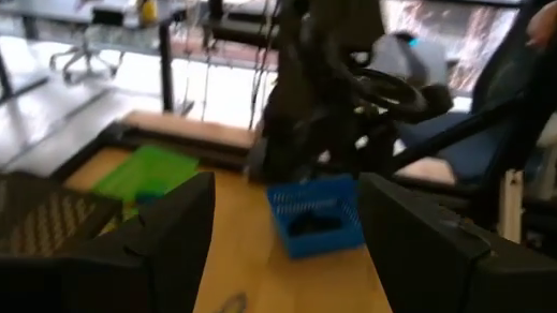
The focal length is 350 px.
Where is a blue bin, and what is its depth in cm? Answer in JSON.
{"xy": [325, 195], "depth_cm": 58.8}
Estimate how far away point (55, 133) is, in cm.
227.7
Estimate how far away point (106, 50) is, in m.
3.43
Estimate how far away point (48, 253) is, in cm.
30.3
